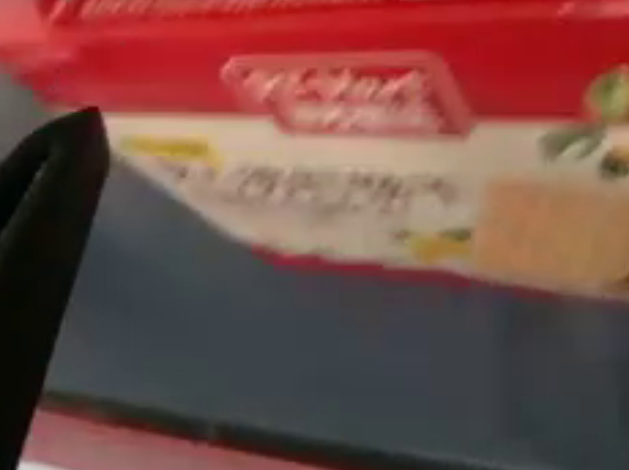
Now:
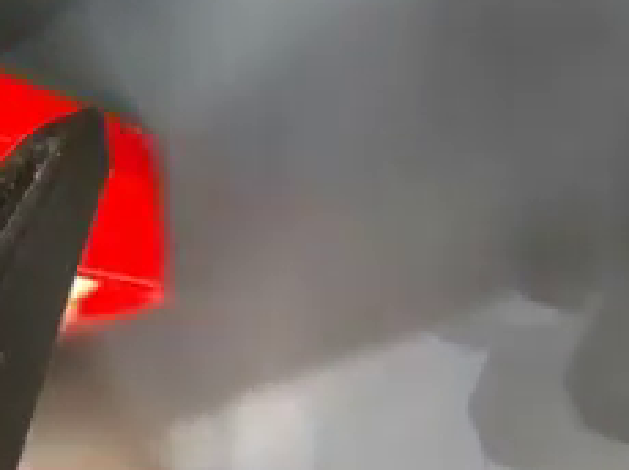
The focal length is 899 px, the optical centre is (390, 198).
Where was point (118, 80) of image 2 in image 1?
out of view
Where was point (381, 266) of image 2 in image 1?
out of view
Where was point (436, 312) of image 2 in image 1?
out of view
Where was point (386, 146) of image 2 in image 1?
out of view
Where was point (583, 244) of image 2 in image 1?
out of view
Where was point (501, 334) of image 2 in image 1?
out of view
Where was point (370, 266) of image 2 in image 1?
out of view
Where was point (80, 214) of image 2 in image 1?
on the gripper
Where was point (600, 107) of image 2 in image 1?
out of view
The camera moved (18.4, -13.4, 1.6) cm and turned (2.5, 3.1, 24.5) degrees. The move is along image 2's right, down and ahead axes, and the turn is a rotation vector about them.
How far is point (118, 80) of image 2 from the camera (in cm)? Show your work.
Same point in image 1: out of view, so can't triangulate
Estimated depth ≈ 29.7 cm
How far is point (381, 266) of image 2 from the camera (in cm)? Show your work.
Same point in image 1: out of view, so can't triangulate
Estimated depth ≈ 22.7 cm
